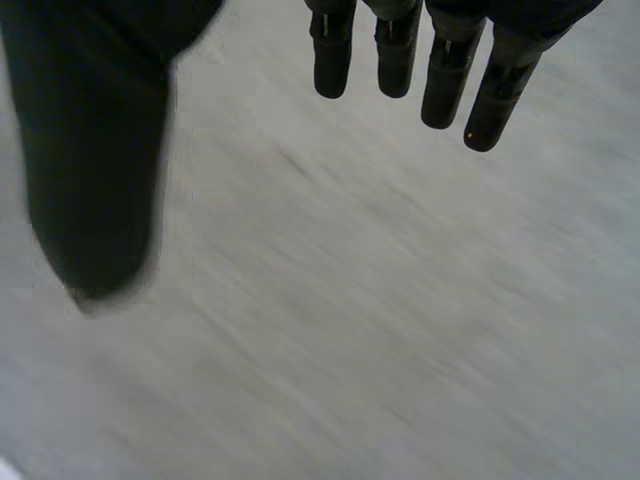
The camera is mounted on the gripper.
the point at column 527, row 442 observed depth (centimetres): 59
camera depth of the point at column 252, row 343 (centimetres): 57
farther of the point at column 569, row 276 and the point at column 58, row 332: point at column 569, row 276
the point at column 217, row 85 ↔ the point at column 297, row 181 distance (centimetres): 21
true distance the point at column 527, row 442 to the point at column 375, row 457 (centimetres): 24
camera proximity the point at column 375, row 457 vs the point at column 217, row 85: point at column 375, row 457
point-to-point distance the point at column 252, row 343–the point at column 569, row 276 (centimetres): 53
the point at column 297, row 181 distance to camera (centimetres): 63
